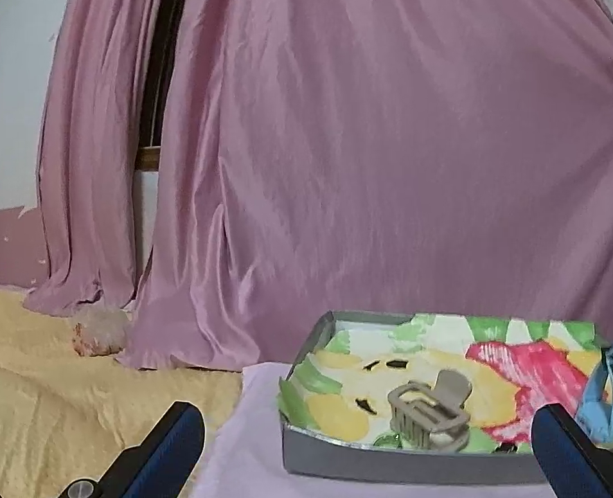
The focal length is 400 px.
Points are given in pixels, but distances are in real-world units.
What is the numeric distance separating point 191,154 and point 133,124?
0.373m

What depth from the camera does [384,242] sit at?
1036 millimetres

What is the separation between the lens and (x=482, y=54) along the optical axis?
0.969 meters

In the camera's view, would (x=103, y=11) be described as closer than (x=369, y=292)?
No

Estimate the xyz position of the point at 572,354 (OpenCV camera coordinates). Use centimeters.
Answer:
(30.7, 11.8, 37.2)

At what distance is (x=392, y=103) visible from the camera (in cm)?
102.4

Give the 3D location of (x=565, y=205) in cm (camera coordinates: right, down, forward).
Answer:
(74.4, -14.7, 97.4)

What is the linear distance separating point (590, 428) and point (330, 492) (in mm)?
215

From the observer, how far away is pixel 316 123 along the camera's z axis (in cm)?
103.1

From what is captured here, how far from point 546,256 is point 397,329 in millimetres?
809

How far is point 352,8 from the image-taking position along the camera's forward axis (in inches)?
40.25

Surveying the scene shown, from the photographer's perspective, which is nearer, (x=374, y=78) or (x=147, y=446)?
(x=147, y=446)

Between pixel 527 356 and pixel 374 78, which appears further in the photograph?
pixel 374 78

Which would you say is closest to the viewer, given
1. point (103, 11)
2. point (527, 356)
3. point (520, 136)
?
point (527, 356)

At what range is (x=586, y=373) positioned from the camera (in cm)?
34.0

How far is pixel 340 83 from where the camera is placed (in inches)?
40.56

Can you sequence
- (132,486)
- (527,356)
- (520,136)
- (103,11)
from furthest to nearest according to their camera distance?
(103,11) > (520,136) > (527,356) > (132,486)

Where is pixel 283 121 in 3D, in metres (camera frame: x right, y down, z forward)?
(-0.070, -0.342, 1.022)

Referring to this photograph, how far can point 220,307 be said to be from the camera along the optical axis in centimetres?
87.8

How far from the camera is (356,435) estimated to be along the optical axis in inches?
10.23

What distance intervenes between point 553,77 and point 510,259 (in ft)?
1.915

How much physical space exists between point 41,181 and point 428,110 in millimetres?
1490

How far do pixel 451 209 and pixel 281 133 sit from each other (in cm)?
50.1
